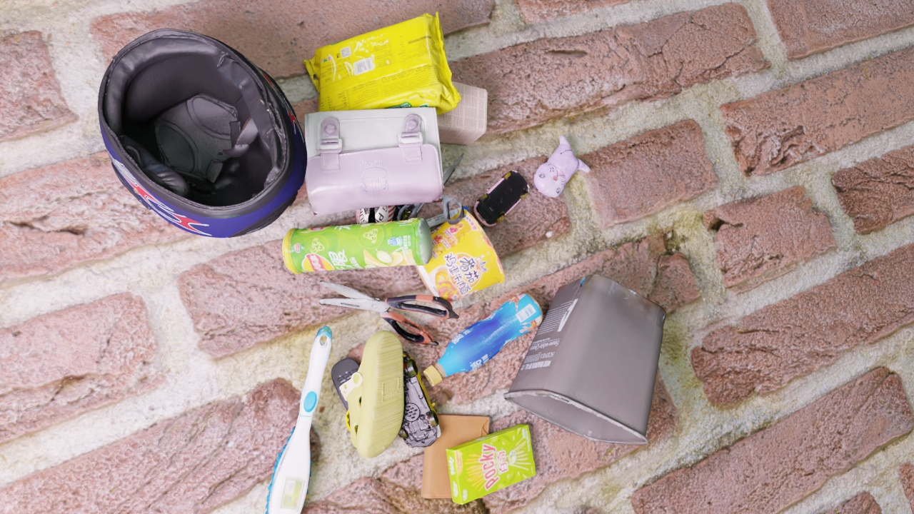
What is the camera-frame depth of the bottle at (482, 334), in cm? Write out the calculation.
Edge pixels: (427, 380), (537, 303)
Actual size across the view ≈ 22.2 cm
Size in the image = √((537 − 427)² + (380 − 303)²) = 134 px
Focal length ≈ 660 px
Distance = focal length × actual size / size in the image = 660 × 22.2 / 134 = 109.3 cm
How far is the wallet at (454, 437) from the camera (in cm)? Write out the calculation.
Edge pixels: (468, 414), (432, 498)
Actual size across the view ≈ 14.7 cm
Size in the image = √((468 − 432)² + (498 − 414)²) = 91 px
Distance = focal length × actual size / size in the image = 660 × 14.7 / 91 = 106.6 cm
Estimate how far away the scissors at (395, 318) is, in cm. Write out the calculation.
Edge pixels: (319, 300), (456, 318)
Actual size across the view ≈ 21.7 cm
Size in the image = √((456 − 319)² + (318 − 300)²) = 138 px
Distance = focal length × actual size / size in the image = 660 × 21.7 / 138 = 103.8 cm
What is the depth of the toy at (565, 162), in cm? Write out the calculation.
Edge pixels: (534, 185), (574, 153)
Actual size across the view ≈ 9.1 cm
Size in the image = √((574 − 534)² + (185 − 153)²) = 51 px
Distance = focal length × actual size / size in the image = 660 × 9.1 / 51 = 117.8 cm
